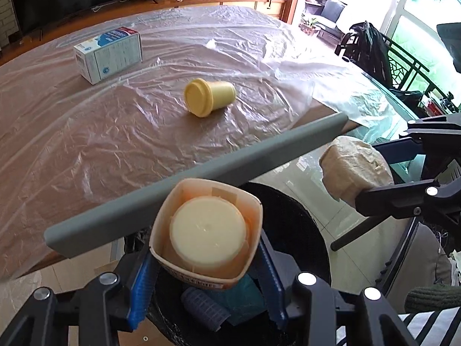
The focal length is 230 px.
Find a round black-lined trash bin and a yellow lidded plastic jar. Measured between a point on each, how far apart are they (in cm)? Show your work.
Round black-lined trash bin: pixel (298, 221), depth ≈ 30.0 cm
Yellow lidded plastic jar: pixel (209, 97), depth ≈ 19.1 cm
Offset across the image ≈ 17.9 cm
Depth offset = 30.0 − 19.1 = 10.9 cm
Distance = √(offset across the image² + depth offset²) = √(17.9² + 10.9²) = 21.0 cm
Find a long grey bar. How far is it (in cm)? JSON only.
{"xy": [208, 168], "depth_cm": 15.6}
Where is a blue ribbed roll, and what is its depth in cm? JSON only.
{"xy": [204, 307], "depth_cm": 32.9}
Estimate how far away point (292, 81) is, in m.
0.264
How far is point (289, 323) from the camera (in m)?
0.061
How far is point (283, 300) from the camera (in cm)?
6.9
